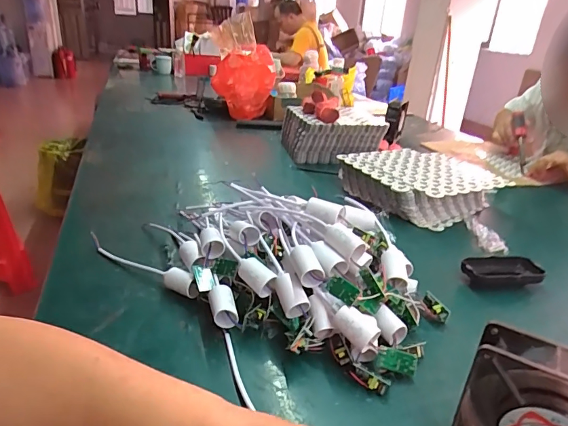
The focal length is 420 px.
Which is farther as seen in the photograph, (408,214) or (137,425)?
(408,214)

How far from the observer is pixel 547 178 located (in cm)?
103.5

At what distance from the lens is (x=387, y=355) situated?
16.90 inches

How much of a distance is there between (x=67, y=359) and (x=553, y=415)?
1.123 ft

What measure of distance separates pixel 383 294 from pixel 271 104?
1164 millimetres

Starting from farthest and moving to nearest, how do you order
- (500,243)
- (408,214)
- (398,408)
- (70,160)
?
(70,160) → (408,214) → (500,243) → (398,408)

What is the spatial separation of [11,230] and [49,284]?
4.823 ft

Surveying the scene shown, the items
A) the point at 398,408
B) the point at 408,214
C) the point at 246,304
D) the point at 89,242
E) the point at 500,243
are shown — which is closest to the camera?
the point at 398,408

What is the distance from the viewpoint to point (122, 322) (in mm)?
482

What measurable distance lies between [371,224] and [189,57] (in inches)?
98.59

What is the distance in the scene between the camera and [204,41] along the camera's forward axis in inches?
100.55

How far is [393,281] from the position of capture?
1.624ft

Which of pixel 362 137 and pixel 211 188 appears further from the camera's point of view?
pixel 362 137

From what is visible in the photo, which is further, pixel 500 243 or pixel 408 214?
pixel 408 214

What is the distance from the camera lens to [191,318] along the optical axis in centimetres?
49.5

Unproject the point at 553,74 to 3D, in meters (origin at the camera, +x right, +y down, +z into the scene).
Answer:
(0.737, -0.380, 1.159)

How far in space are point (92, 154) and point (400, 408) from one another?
0.938 meters

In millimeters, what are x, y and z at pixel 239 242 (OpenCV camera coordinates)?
(-57, 38, 547)

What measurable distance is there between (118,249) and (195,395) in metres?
0.377

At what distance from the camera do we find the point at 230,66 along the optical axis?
1.470m

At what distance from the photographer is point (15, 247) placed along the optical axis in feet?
5.930

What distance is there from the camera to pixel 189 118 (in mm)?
1514

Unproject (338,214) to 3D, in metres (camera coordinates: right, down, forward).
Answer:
(0.068, 0.002, 0.527)
